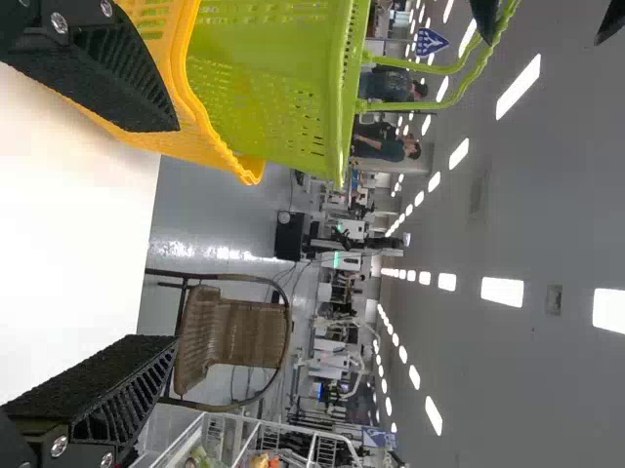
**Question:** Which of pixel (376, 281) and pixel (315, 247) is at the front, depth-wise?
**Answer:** Pixel (315, 247) is closer.

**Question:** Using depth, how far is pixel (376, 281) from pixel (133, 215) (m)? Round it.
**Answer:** Best guess: 8.4 metres.

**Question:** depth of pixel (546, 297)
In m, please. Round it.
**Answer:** It's about 3.4 metres away.

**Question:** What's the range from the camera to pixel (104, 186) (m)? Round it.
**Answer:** Looks like 0.5 metres.

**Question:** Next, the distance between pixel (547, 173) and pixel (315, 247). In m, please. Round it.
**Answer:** Approximately 2.6 metres.

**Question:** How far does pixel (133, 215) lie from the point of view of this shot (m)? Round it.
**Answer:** Estimated at 0.6 metres.

